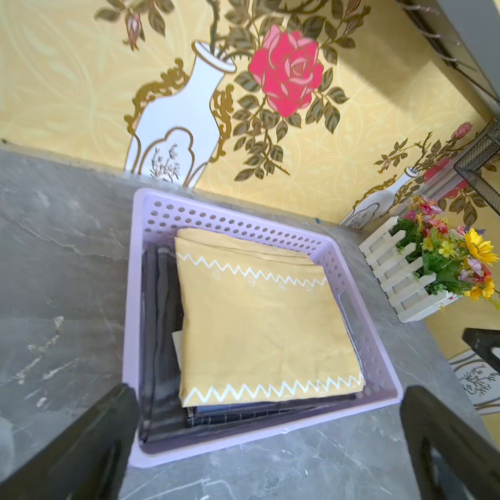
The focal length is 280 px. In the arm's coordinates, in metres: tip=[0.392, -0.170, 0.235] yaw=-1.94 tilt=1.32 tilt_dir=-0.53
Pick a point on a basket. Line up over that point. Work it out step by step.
Basket: at (133, 303)
Spot straight below the gripper: (145, 473)
Error right in the picture ≈ -0.043 m
Error up in the picture ≈ 0.107 m
Picture right, in the arm's axes = (cos(yaw), sin(yaw)) = (cos(-1.94), sin(-1.94)) = (-0.361, -0.933)
Picture up, in the arm's axes = (-sin(yaw), cos(yaw)) = (0.933, -0.361)
Move = error right * picture right + error up * picture up = -0.043 * (-0.361, -0.933) + 0.107 * (0.933, -0.361) = (0.115, 0.001) m
Goal = tip + move = (0.392, -0.170) + (0.115, 0.001) = (0.507, -0.169) m
Distance to move = sqrt(0.115^2 + 0.001^2) = 0.115 m
Already lined up (within 0.02 m)? 0.115 >= 0.02, so no
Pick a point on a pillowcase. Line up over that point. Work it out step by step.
Pillowcase: at (261, 320)
Spot straight below the gripper: (145, 473)
Error right in the picture ≈ 0.101 m
Error up in the picture ≈ 0.151 m
Picture right, in the arm's axes = (cos(yaw), sin(yaw)) = (cos(-1.94), sin(-1.94)) = (-0.361, -0.933)
Picture up, in the arm's axes = (-sin(yaw), cos(yaw)) = (0.933, -0.361)
Move = error right * picture right + error up * picture up = 0.101 * (-0.361, -0.933) + 0.151 * (0.933, -0.361) = (0.104, -0.149) m
Goal = tip + move = (0.392, -0.170) + (0.104, -0.149) = (0.496, -0.319) m
Distance to move = sqrt(0.104^2 + (-0.149)^2) = 0.182 m
Already lined up (within 0.02 m)? 0.182 >= 0.02, so no
